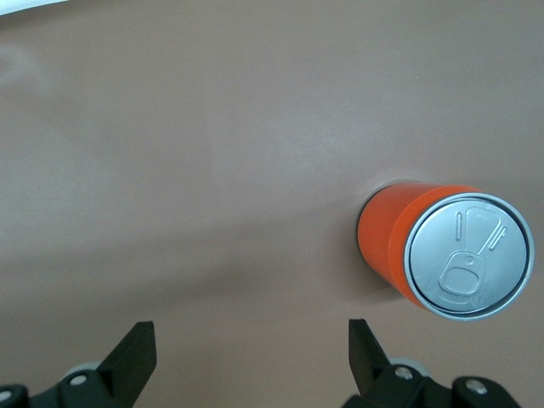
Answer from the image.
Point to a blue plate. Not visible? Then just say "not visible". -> not visible
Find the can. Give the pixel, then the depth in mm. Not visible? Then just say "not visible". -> column 442, row 252, 412 mm
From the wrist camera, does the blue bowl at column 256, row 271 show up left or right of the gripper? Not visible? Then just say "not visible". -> not visible
